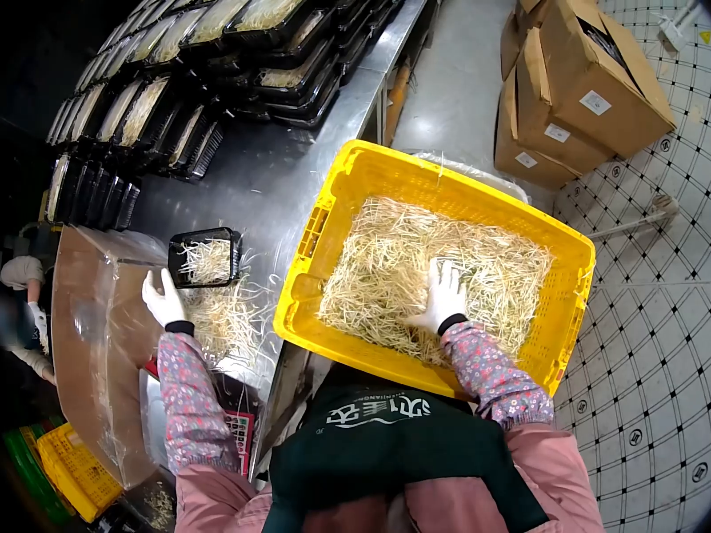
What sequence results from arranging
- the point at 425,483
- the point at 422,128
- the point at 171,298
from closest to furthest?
1. the point at 425,483
2. the point at 171,298
3. the point at 422,128

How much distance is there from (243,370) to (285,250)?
288 millimetres

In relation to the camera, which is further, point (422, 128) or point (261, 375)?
point (422, 128)

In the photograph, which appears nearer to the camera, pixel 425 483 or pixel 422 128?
pixel 425 483

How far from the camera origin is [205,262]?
55.0 centimetres

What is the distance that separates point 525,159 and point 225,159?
132.1 centimetres

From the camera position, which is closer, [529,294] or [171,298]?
[171,298]

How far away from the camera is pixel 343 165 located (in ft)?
1.598

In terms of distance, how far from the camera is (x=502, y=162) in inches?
50.20

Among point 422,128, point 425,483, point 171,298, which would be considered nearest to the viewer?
point 425,483

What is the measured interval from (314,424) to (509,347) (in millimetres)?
493

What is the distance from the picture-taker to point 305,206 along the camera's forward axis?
56.4 centimetres

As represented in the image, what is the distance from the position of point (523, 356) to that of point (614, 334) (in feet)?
1.821

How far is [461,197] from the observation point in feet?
1.685

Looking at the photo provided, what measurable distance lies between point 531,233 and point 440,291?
0.256 meters

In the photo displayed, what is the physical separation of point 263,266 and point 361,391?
12.71 inches

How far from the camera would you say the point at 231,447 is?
332mm

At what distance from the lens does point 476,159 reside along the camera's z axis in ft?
4.424

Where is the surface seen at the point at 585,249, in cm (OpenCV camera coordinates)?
(50.7, -3.7, 44.5)

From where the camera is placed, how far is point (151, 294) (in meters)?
0.415

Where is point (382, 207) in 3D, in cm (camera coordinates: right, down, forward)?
(7.0, -15.8, 72.0)

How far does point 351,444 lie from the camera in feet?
0.820

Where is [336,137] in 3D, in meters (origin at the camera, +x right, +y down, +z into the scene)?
(-0.048, -0.295, 0.576)
